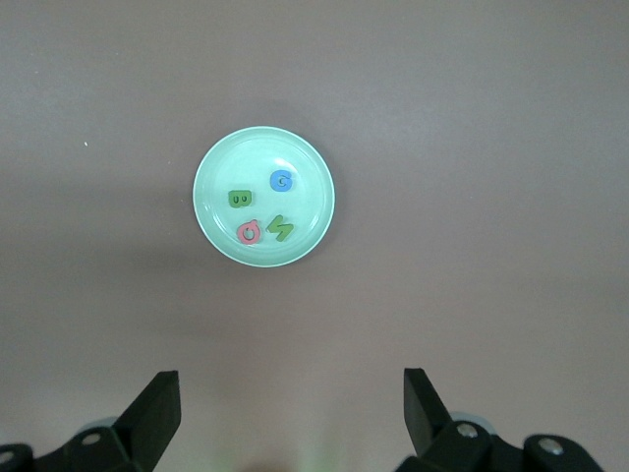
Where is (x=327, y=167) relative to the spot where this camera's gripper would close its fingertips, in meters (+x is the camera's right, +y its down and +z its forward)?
(0.027, -0.161, 0.387)

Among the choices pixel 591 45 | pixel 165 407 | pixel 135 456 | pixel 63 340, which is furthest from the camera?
pixel 63 340

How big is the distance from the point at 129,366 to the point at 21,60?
18.46 inches

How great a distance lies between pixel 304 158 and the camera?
1.777 ft

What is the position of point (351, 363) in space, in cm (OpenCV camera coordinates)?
(5.6, 20.5, 61.9)

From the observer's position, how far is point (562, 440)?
95 millimetres

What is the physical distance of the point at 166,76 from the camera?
0.519m

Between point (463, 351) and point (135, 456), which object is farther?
point (463, 351)

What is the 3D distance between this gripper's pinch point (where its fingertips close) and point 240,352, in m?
0.477

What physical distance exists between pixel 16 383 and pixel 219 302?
0.366 m

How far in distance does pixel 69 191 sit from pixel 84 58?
185 millimetres

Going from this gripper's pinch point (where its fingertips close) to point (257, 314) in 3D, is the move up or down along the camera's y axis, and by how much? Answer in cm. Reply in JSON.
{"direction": "down", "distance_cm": 6.0}

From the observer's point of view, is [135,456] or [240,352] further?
[240,352]

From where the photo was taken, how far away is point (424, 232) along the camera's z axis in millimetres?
574

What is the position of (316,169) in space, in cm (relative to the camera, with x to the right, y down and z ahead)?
(0.0, -9.7, 54.2)

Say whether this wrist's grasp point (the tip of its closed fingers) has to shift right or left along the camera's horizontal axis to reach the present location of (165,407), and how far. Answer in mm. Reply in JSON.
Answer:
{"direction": "left", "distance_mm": 43}

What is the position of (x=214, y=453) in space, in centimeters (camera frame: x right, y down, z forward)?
(-17.6, 37.3, 65.1)

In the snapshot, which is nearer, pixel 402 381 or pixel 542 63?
pixel 542 63

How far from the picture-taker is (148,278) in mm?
581

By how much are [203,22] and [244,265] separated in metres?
0.342

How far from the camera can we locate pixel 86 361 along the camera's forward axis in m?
0.608

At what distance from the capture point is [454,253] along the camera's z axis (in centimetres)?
58.2

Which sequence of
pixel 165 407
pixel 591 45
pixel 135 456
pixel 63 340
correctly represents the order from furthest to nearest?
pixel 63 340 > pixel 591 45 > pixel 165 407 > pixel 135 456

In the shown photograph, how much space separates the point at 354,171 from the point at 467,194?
172mm

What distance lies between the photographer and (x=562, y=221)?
0.575 metres

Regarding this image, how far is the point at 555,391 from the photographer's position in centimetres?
63.9

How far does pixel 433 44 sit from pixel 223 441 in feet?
2.305
